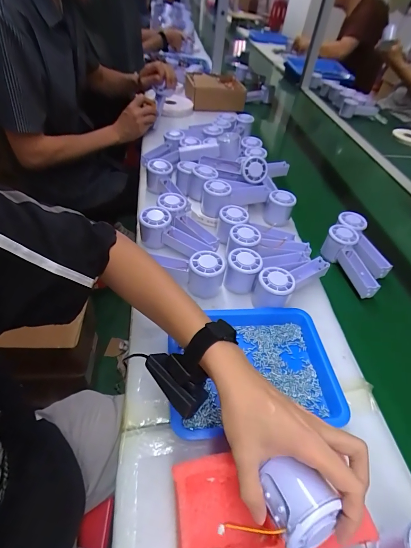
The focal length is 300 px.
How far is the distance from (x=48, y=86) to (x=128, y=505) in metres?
0.846

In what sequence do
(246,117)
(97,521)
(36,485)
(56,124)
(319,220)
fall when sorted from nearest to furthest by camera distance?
(36,485), (97,521), (56,124), (246,117), (319,220)

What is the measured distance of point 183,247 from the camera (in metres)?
0.543

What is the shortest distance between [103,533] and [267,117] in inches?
55.27

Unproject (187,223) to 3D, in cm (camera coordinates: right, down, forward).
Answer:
(-3.4, -9.5, 57.8)

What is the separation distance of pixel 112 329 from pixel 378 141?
1.278 metres

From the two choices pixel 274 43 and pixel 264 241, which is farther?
pixel 274 43

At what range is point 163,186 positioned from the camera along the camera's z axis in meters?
0.658

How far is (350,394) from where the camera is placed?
16.16 inches

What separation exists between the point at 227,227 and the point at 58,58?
0.617 m

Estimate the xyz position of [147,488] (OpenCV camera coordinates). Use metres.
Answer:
(-0.062, 0.229, 0.325)

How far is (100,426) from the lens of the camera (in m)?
0.536

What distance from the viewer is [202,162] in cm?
67.7

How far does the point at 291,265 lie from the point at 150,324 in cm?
25.9

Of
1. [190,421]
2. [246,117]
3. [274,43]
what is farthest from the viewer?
[274,43]

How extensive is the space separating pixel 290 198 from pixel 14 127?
64.4cm

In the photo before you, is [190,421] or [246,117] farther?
[246,117]

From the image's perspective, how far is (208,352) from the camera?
29.8 cm

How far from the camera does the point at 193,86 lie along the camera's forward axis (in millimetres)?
1033

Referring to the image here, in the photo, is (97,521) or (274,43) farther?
(274,43)

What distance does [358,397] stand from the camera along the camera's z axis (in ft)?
1.345

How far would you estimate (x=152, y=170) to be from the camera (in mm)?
648

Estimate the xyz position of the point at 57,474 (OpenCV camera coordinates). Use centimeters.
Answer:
(-22.2, 30.0, 45.4)
